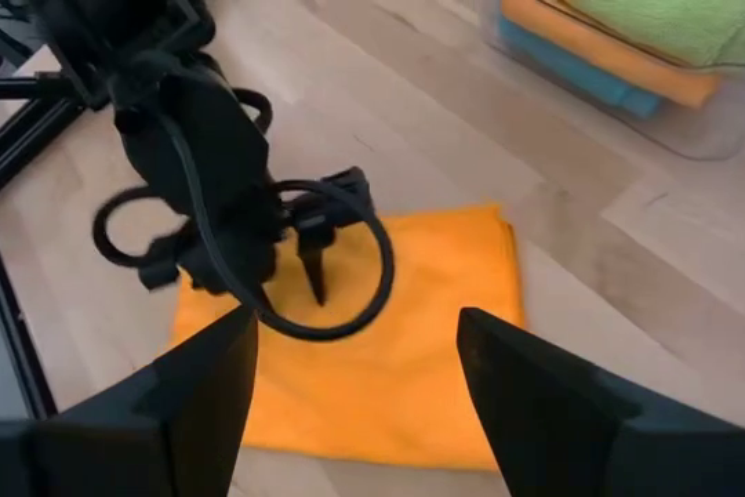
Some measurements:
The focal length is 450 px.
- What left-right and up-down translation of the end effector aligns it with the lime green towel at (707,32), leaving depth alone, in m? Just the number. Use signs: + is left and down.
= [-0.218, -0.084]
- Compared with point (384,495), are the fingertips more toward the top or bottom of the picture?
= top
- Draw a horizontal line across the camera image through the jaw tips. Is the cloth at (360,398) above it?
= no
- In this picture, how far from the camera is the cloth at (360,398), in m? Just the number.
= 0.334
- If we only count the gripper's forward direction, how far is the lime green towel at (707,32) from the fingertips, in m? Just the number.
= 0.203
